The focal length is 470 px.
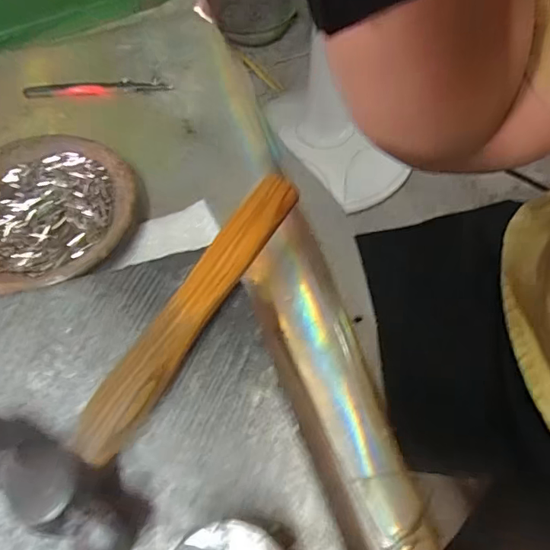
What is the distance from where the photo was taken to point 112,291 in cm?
18.7

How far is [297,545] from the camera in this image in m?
0.14

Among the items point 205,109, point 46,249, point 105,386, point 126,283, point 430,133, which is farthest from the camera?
point 205,109

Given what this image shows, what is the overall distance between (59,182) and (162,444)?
0.643 feet

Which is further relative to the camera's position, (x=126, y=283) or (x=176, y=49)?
(x=176, y=49)

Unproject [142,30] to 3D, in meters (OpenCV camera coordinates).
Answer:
(-0.105, -0.192, 0.375)

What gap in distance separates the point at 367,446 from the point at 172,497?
10.1 cm

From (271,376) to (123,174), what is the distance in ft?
0.56

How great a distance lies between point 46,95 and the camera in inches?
13.25

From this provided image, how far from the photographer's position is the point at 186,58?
35.4 centimetres

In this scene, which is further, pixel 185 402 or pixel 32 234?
pixel 32 234

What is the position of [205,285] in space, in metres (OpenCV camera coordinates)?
(-0.026, 0.004, 0.175)

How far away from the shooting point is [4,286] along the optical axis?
236 mm

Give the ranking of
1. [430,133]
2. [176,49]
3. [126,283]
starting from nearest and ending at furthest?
[126,283] < [430,133] < [176,49]

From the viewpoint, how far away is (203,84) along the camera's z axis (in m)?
0.34

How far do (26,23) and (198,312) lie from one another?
347 millimetres

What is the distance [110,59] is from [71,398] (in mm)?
290

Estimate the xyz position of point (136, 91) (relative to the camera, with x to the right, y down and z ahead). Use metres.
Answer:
(-0.099, -0.131, 0.337)

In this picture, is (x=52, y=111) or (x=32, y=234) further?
(x=52, y=111)

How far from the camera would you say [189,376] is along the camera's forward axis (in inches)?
6.63

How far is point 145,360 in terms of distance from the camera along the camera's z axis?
0.510ft

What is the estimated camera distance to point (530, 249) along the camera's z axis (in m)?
0.35

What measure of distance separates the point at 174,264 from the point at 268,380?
0.212 ft
